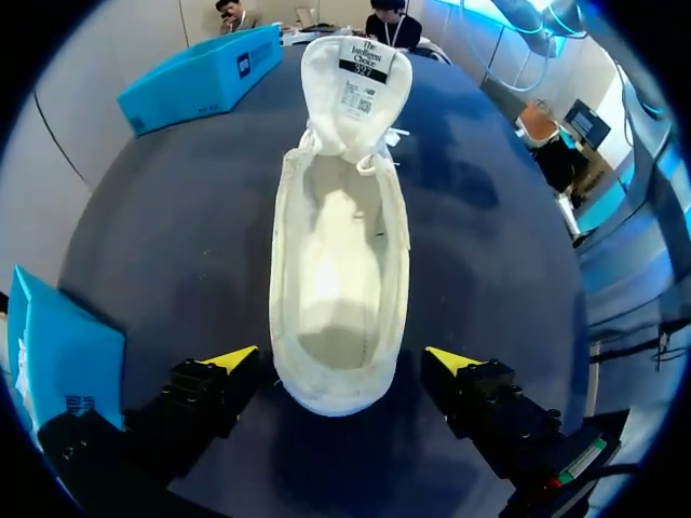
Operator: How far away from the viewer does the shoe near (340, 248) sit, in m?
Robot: 0.202 m
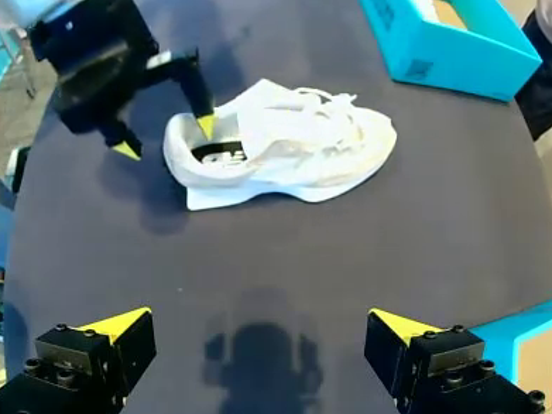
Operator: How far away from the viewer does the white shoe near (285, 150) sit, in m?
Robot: 0.287 m
